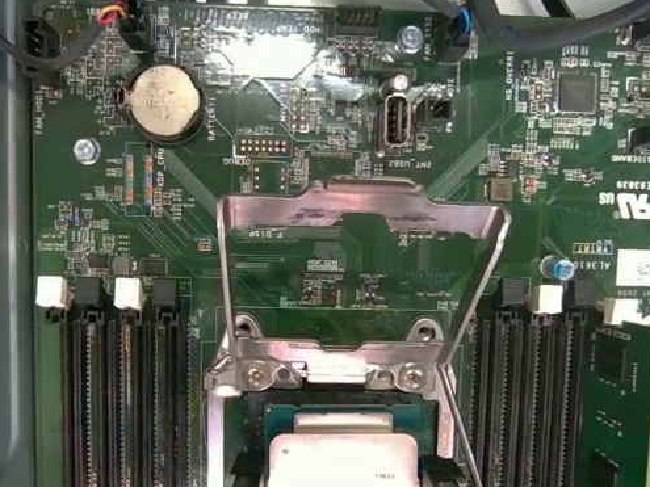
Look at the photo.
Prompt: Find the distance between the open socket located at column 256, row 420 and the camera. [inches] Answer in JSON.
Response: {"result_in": 6.0}

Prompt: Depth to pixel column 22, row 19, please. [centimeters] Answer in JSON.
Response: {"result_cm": 14.7}

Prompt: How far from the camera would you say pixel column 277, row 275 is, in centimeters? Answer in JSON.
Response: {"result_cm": 15.7}

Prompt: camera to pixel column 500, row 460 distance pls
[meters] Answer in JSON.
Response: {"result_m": 0.160}

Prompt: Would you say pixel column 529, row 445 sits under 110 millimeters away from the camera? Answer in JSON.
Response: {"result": false}

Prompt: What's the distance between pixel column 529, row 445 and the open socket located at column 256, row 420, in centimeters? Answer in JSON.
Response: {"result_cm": 8.5}

